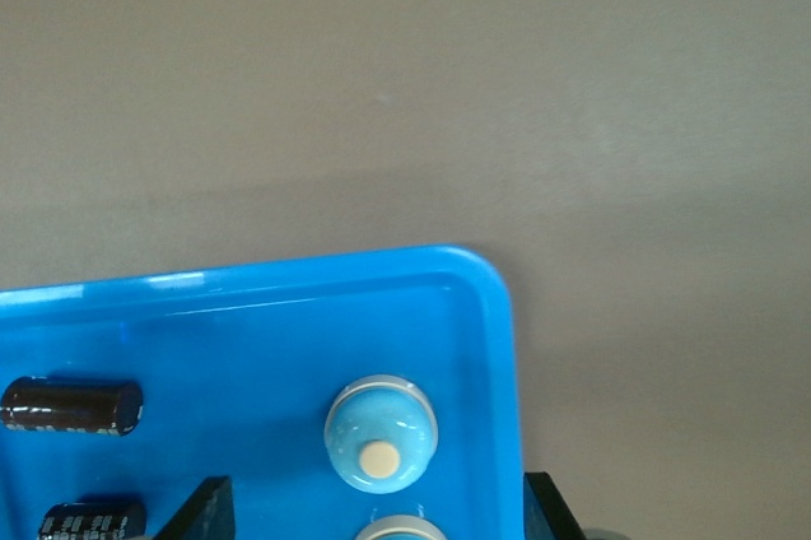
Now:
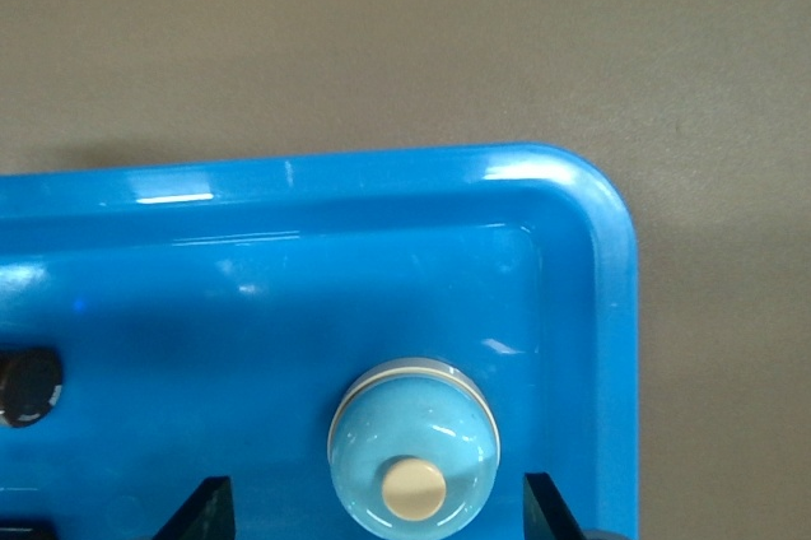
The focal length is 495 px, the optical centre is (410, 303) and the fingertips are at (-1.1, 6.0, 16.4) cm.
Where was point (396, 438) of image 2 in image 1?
[368, 429]
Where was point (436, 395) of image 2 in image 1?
[392, 401]
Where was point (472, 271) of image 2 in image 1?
[413, 318]
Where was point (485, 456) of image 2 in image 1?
[425, 437]
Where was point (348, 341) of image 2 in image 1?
[334, 365]
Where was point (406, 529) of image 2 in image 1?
[378, 484]
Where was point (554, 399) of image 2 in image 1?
[470, 396]
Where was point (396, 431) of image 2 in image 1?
[368, 424]
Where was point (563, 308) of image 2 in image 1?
[470, 340]
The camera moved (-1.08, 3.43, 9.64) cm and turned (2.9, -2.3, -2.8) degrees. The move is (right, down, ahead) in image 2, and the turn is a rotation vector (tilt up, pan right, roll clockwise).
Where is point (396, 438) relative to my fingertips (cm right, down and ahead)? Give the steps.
Same point in image 1: (368, 429)
Lens distortion: small
Without the rotation = (368, 429) rotated by (-2.9, 2.3, 2.8) degrees = (381, 454)
Parallax in y = 454 - 438 = 16 px
Pixels from centre = 454 - 303 = 151 px
Depth = (focal length * move down - pixels from centre * move ahead) / parallax = (495 * 3.43 - 151 * 9.64) / 16 = (1697.85 - 1455.64) / 16 = 242.21 / 16 = 15.1 cm
Right of the camera = (x - centre x) * depth / focal length = (396 - 410) * 15.1 / 495 = -0.4 cm
Down from the camera = (y - centre y) * depth / focal length = (438 - 303) * 15.1 / 495 = 4.1 cm
Offset = (right, down, depth) - fingertips = (-0.4, 4.1, 15.1) - (-1.1, 6.0, 16.4) = (0.7, -1.9, -1.3) cm
Between the fingers? no
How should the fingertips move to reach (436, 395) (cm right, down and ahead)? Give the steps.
Same point in image 1: (392, 401)
Lens distortion: small
Without the rotation = (392, 401) rotated by (-2.9, 2.3, 2.8) degrees = (406, 427)
Parallax in y = 427 - 395 = 32 px
Pixels from centre = 427 - 303 = 124 px
Depth = (focal length * move down - pixels from centre * move ahead) / parallax = (495 * 3.43 - 124 * 9.64) / 32 = (1697.85 - 1195.36) / 32 = 502.49 / 32 = 15.7 cm
Right of the camera = (x - centre x) * depth / focal length = (436 - 410) * 15.7 / 495 = 0.8 cm
Down from the camera = (y - centre y) * depth / focal length = (395 - 303) * 15.7 / 495 = 2.9 cm
Offset = (right, down, depth) - fingertips = (0.8, 2.9, 15.7) - (-1.1, 6.0, 16.4) = (1.9, -3.1, -0.7) cm
Between the fingers? no
